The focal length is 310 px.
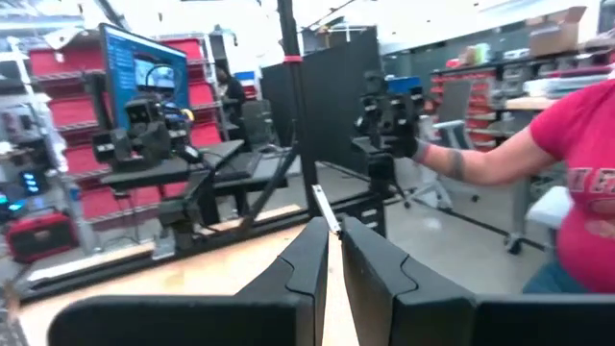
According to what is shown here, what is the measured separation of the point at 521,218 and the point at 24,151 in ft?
16.65

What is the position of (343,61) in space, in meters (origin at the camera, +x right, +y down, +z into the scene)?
(0.327, -1.128, 3.027)

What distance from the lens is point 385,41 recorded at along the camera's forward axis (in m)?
4.81

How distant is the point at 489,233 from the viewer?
2396 millimetres

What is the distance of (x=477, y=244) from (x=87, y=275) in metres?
2.34

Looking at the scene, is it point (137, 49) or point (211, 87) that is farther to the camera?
point (211, 87)

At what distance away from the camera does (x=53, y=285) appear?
0.72 m

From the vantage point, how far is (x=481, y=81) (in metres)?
2.99

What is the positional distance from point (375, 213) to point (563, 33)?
2.17m

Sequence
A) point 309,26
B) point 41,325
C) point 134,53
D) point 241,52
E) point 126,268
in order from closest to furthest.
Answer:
1. point 41,325
2. point 126,268
3. point 134,53
4. point 241,52
5. point 309,26

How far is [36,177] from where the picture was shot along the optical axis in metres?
3.70

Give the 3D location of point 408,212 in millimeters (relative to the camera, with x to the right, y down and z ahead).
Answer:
(940, 342, 2957)

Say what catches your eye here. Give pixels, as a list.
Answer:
- red shirt (577, 144)

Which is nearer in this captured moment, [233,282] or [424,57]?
[233,282]

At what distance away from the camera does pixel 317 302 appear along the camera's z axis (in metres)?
0.06

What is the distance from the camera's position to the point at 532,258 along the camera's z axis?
6.570 feet

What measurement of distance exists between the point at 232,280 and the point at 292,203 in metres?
0.46

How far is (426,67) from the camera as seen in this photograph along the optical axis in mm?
4402
